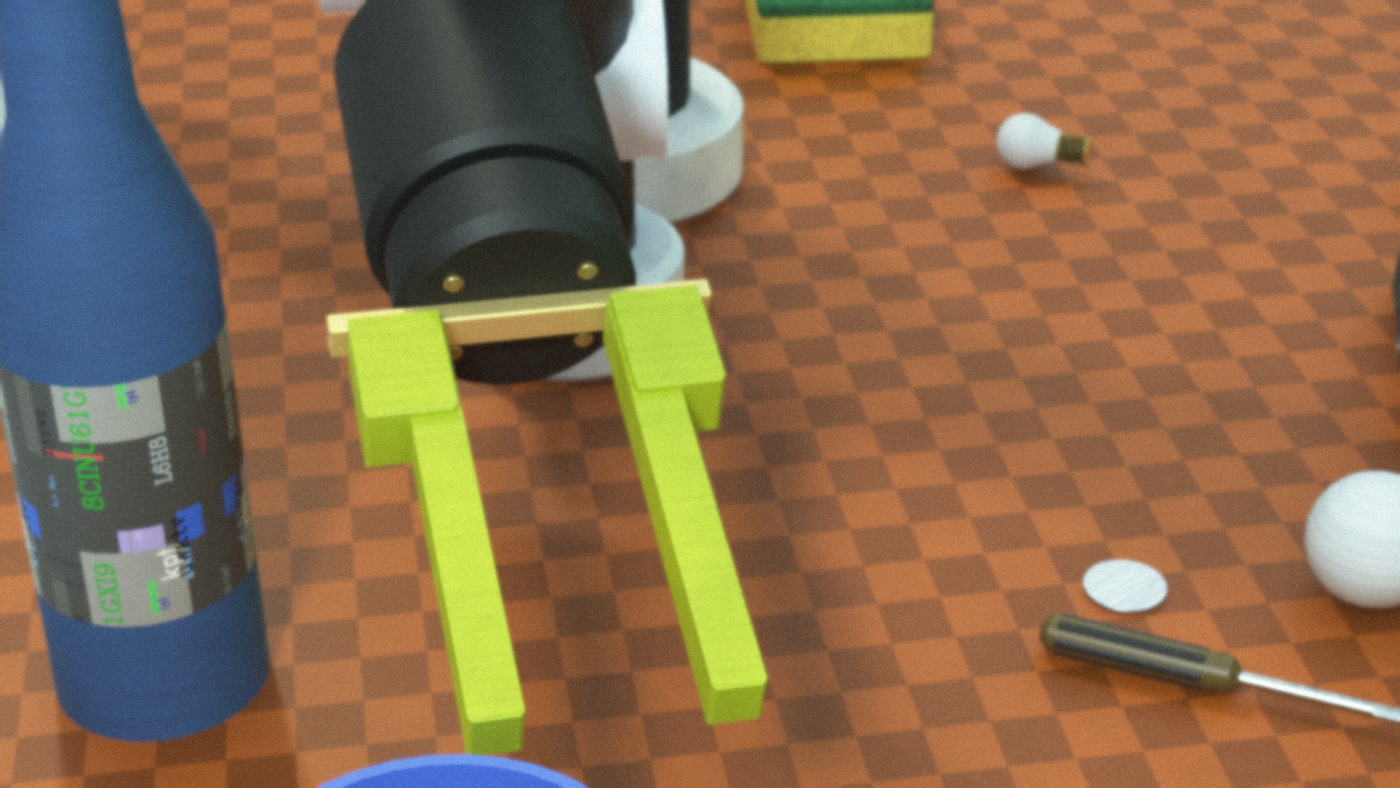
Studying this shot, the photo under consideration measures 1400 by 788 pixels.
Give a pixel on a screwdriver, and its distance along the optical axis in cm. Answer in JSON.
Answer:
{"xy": [1180, 663], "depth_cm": 67.0}

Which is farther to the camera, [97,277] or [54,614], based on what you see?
[54,614]

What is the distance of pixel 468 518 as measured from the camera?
553 mm

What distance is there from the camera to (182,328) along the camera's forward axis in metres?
0.600

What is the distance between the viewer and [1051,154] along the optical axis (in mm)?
928

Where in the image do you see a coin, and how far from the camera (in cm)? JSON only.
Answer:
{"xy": [1124, 587], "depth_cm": 71.1}

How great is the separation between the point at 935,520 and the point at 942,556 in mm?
19

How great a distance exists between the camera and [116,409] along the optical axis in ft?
1.969

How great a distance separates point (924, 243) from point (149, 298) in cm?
37.4

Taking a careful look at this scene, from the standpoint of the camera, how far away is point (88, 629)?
2.096 ft

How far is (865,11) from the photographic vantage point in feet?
3.316

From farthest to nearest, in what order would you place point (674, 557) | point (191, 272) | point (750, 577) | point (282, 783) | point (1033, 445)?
point (1033, 445), point (750, 577), point (282, 783), point (191, 272), point (674, 557)

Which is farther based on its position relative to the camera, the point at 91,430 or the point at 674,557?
the point at 91,430

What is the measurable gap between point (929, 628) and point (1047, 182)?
285 mm

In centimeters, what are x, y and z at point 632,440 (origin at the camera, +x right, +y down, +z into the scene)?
(-1.7, 1.1, 59.0)

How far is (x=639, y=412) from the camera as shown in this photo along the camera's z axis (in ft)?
1.905

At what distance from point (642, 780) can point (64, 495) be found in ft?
0.554

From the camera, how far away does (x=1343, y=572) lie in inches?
27.07

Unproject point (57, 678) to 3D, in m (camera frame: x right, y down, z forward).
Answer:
(-0.177, 0.078, 0.662)
